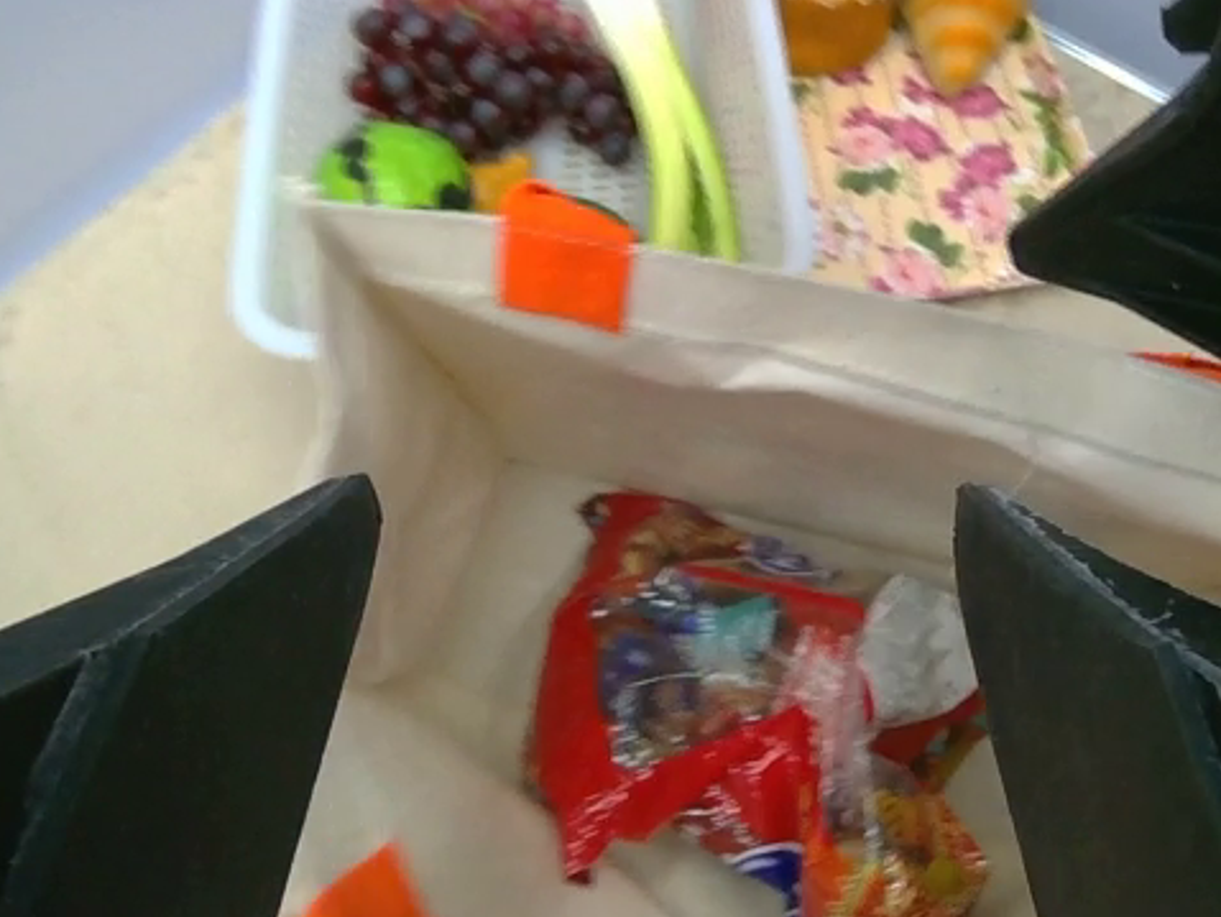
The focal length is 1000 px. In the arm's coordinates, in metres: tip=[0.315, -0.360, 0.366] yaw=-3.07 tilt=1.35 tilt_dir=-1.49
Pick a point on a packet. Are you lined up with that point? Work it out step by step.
Packet: at (701, 716)
Spot straight below the gripper: (702, 730)
Gap right in the picture ≈ -0.001 m
Gap up in the picture ≈ 0.004 m
Picture right, in the arm's axes = (cos(yaw), sin(yaw)) = (cos(-3.07), sin(-3.07)) = (-0.997, -0.072)
Picture up, in the arm's axes = (-sin(yaw), cos(yaw)) = (0.072, -0.997)
Move = gap right · picture right + gap up · picture up = -0.001 · (-0.997, -0.072) + 0.004 · (0.072, -0.997) = (0.001, -0.004) m
Goal = tip + move = (0.315, -0.360) + (0.001, -0.004) = (0.316, -0.364) m
Distance to move = √(0.001² + (-0.004)²) = 0.004 m
Lined up (within 0.02 m)? 0.004 < 0.02, so yes
